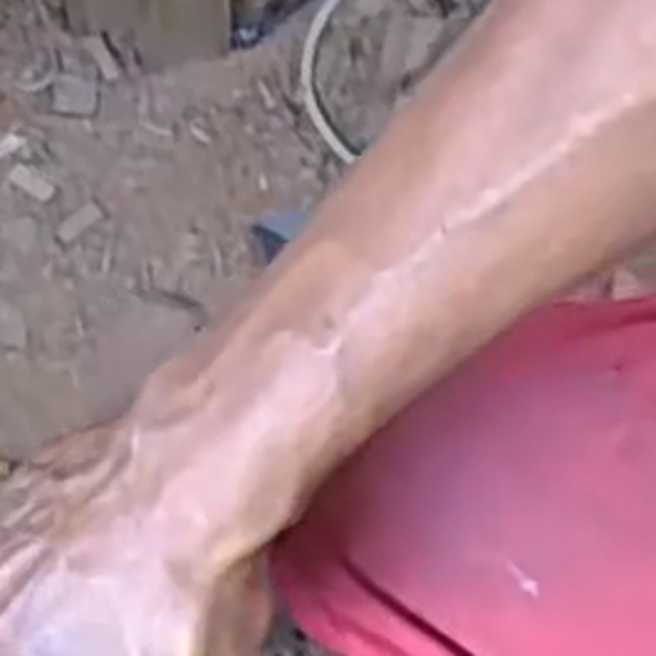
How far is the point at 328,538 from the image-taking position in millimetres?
518

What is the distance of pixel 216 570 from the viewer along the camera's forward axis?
0.43m

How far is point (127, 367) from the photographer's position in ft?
4.04

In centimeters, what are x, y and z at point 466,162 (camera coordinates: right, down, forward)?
(3.1, -3.8, 37.7)

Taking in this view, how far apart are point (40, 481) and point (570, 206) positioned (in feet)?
0.59

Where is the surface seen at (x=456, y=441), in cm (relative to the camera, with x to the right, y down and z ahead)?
(4.0, 3.5, 52.6)

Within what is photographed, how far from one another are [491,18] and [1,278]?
0.89 metres

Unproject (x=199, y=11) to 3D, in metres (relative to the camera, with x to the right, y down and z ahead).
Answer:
(-0.101, -0.249, 1.285)

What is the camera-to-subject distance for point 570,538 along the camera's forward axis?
1.595ft

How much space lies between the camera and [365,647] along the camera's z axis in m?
0.55

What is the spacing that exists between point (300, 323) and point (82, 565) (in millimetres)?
94

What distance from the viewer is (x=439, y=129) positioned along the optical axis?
0.38 metres

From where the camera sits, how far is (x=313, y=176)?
4.186ft

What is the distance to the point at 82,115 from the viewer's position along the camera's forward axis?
4.226 ft

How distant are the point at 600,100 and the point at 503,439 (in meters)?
0.18

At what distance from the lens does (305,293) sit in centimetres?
40.7
